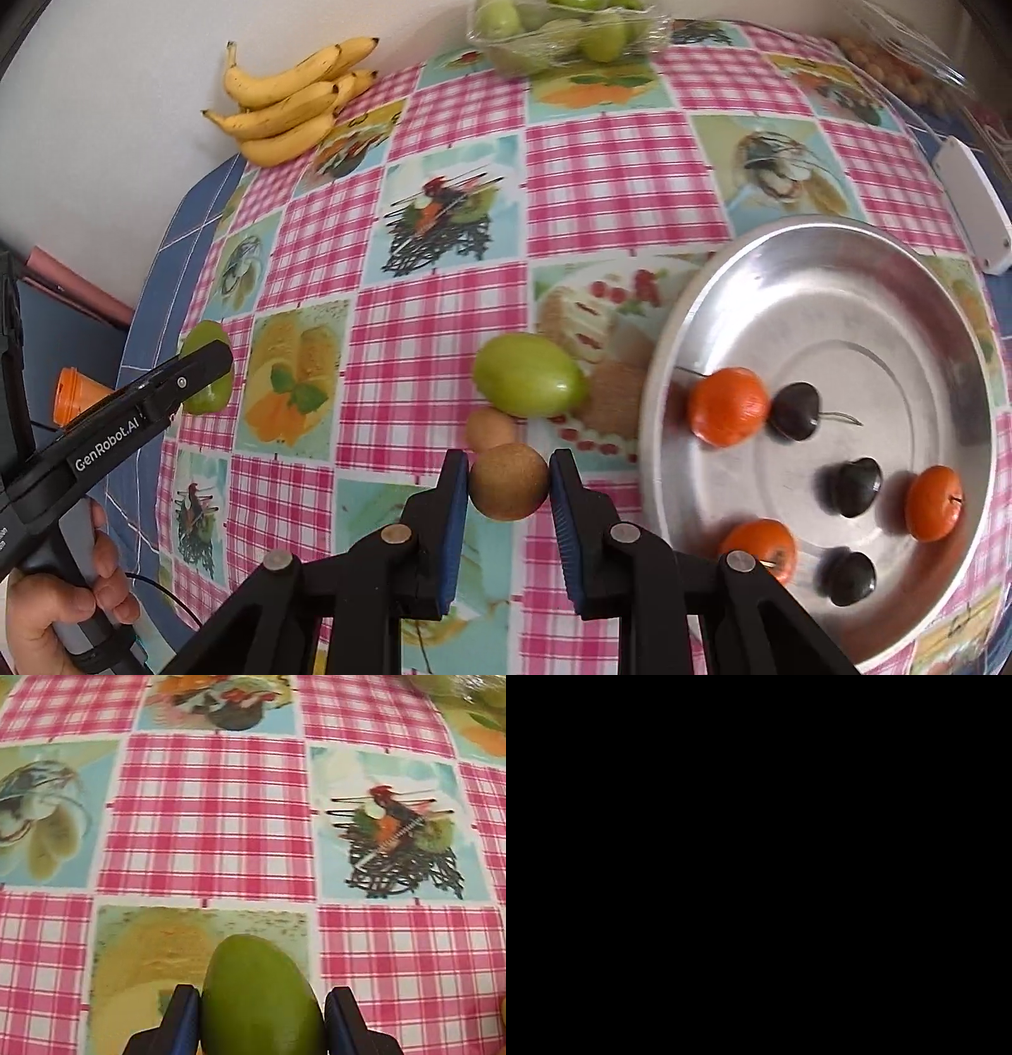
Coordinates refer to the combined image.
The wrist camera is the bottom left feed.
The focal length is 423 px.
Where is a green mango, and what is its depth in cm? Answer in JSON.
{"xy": [262, 1027], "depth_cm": 10.6}
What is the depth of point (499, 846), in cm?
27.2
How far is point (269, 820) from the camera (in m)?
0.26
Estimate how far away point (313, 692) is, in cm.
32.5
